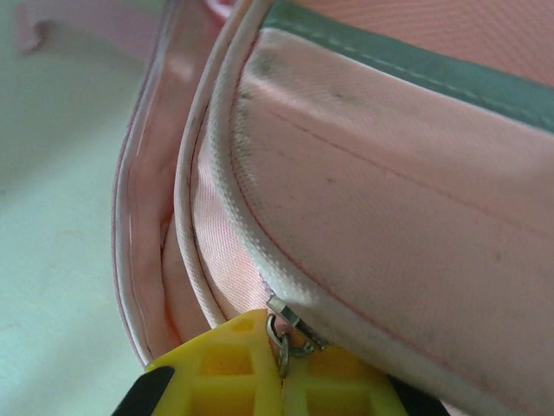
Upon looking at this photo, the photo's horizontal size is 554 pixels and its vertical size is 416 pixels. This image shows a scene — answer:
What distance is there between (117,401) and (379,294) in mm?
177

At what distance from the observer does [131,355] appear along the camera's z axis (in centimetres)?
18.1

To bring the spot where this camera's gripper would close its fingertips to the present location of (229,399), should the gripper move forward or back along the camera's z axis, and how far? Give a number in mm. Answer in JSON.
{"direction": "back", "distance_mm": 34}

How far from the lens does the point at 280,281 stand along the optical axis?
6.8 cm

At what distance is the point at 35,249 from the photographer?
18.4cm

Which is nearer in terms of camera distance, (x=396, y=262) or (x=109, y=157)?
(x=396, y=262)

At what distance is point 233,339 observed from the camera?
75 mm

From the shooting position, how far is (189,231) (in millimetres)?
107

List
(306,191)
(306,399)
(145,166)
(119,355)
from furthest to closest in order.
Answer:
(119,355)
(145,166)
(306,191)
(306,399)

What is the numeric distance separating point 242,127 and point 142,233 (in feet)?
0.219

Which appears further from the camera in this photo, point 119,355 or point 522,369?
point 119,355

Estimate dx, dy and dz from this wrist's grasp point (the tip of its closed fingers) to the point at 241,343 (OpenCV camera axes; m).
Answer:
(-0.009, -0.004, -0.021)

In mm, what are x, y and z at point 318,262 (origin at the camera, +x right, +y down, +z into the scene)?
(9, 11, 69)

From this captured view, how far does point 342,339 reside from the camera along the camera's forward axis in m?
0.065

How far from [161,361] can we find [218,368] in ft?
0.042

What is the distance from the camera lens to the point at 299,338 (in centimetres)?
7.5

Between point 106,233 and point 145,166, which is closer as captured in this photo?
point 145,166

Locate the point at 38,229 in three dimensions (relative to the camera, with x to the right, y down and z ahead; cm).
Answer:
(-13.0, 1.2, 18.4)

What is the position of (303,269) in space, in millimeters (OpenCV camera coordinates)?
(6, 12, 68)

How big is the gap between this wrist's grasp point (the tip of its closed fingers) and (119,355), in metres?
0.130

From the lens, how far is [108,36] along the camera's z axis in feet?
0.613

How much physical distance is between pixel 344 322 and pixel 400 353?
0.037 feet

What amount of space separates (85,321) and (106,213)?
0.059m

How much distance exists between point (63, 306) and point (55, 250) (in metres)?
0.031

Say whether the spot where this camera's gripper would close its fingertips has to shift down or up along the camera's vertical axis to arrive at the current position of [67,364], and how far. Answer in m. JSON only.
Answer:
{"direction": "down", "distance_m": 0.051}

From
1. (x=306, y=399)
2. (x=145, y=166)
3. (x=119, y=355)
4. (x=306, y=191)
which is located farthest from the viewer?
(x=119, y=355)

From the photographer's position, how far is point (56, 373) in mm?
181
